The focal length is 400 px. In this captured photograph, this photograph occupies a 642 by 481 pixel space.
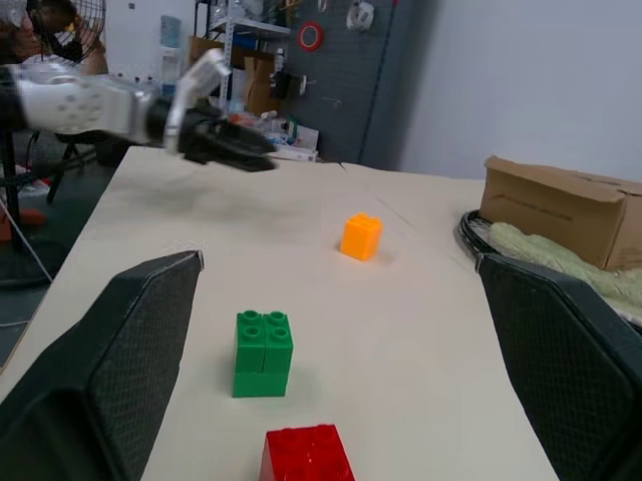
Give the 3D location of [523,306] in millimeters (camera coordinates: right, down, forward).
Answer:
(42, 13, 79)

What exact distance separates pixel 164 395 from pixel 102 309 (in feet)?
0.07

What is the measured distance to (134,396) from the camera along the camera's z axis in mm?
64

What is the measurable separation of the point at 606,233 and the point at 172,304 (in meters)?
0.51

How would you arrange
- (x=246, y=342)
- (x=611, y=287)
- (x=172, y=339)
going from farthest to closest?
(x=611, y=287) → (x=246, y=342) → (x=172, y=339)

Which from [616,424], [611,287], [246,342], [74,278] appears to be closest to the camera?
[616,424]

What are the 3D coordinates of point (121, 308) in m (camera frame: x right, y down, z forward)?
(-0.032, 0.011, 0.065)

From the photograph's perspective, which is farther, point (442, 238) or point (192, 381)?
point (442, 238)

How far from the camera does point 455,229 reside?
564mm

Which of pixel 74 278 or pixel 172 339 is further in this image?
pixel 74 278

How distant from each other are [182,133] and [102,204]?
13.6cm

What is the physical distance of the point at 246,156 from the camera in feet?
1.36

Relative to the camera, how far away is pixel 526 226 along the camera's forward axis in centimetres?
53.4

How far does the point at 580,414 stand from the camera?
0.207 feet

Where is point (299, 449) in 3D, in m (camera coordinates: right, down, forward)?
(-0.006, 0.080, 0.149)

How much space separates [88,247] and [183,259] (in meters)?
0.31

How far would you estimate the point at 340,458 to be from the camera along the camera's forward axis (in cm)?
14.7

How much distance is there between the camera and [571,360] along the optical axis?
0.214ft

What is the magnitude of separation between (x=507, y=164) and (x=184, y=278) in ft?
1.84

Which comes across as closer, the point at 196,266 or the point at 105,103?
the point at 196,266

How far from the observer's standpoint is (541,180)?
502 mm

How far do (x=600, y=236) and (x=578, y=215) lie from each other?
0.04m

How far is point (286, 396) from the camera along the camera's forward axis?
0.751 feet
